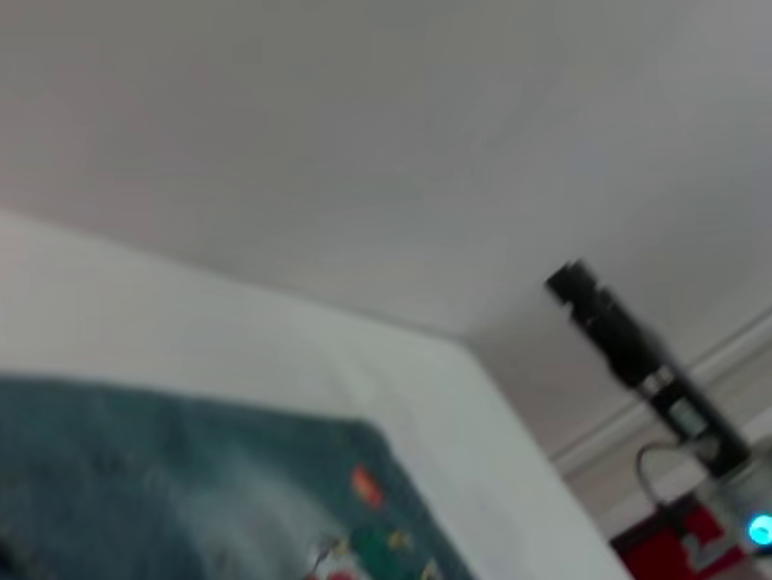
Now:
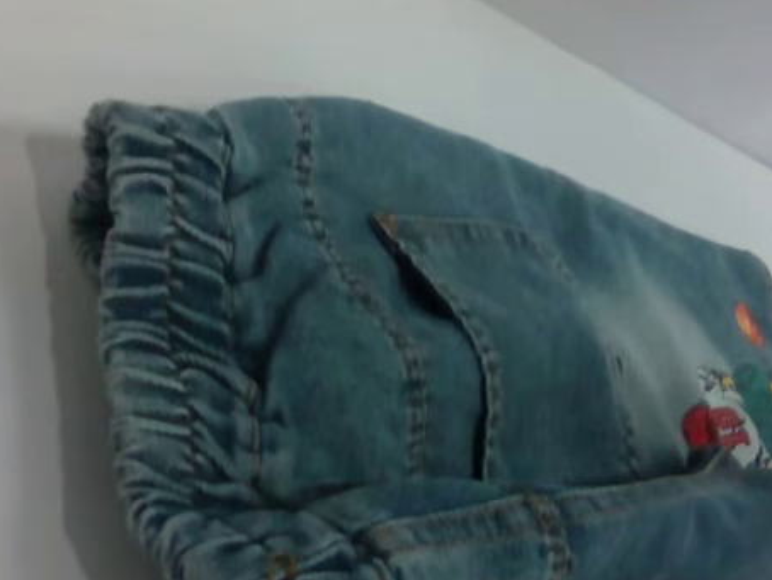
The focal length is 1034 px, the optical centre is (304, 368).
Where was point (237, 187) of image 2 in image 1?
out of view
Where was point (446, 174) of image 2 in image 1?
[23, 417]
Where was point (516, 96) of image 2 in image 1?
[121, 313]
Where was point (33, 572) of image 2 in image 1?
out of view
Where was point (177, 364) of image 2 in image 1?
out of view
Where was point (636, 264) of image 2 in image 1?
[245, 456]
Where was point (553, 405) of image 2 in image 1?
out of view
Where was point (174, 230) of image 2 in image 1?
out of view
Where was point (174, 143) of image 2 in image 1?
out of view
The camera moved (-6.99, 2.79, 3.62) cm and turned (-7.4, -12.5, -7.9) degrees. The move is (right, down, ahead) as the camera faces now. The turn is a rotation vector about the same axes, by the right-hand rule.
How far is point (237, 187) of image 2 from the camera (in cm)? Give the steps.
Match in image 1: out of view, so can't triangulate
Depth ≈ 28.7 cm
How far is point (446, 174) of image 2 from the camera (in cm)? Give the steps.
Match in image 1: (23, 417)
Lens distortion: small
With the camera's turn undone = (23, 417) rotated by (7.4, 12.5, 7.9) degrees = (259, 261)
Parallax in x = 259 - 446 = -187 px
Pixels from centre = 259 - 304 = -45 px
Depth = (focal length * move right - pixels from centre * move ahead) / parallax = (1034 * (-6.99) - (-45) * 3.62) / (-187) = (-7227.66 - (-162.9)) / (-187) = -7064.76 / (-187) = 37.8 cm
